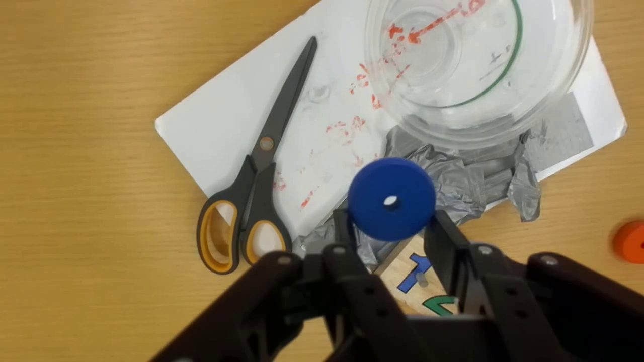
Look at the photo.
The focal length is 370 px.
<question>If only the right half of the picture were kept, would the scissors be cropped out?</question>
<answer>Yes</answer>
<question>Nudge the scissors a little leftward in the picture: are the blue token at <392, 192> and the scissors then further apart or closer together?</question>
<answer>Further apart</answer>
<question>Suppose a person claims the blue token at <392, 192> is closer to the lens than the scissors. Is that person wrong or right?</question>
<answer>Right</answer>
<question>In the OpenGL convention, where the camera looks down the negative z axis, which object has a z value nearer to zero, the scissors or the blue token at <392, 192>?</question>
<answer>The blue token</answer>
